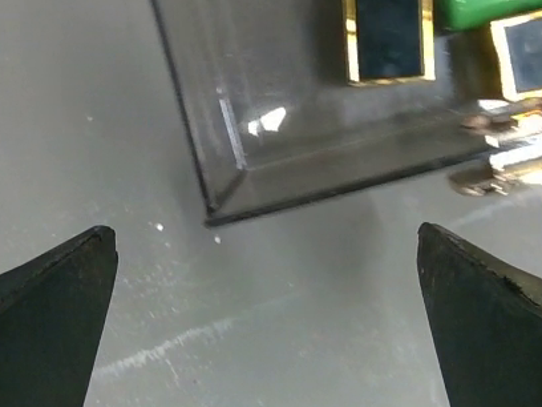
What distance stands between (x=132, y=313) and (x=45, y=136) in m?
0.072

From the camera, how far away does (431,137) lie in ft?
0.552

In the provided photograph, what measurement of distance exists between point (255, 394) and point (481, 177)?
115 mm

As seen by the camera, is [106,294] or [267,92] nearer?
[106,294]

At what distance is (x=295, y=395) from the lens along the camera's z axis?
19.5 centimetres

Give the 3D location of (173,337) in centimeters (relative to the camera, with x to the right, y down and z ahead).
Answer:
(-3.6, 4.9, 19.4)

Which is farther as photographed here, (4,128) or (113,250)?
(4,128)

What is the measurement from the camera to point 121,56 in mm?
176

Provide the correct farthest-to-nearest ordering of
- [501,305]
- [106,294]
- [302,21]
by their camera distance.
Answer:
[302,21], [106,294], [501,305]

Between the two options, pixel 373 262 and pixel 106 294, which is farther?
pixel 373 262

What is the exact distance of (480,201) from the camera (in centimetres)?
17.6

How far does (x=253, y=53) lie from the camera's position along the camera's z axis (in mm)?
172

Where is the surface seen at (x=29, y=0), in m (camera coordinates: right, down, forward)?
(-0.084, -0.071, 0.174)

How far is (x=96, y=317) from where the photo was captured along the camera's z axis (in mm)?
136

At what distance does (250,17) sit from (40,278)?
109 millimetres

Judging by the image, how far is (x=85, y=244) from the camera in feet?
0.421

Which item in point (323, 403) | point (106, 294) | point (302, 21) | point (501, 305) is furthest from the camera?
point (323, 403)

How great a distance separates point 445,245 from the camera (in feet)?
0.411

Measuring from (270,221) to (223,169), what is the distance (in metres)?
0.024

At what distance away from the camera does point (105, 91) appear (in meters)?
0.178

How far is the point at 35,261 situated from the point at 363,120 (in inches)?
4.34

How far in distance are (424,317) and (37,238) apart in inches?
5.62

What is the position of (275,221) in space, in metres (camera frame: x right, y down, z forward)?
(0.002, 0.006, 0.183)
